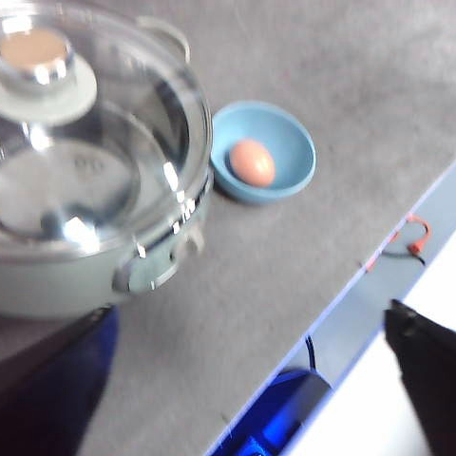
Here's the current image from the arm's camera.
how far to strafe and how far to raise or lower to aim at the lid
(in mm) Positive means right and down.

-173, -7

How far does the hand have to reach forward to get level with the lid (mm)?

263

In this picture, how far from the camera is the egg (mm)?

455

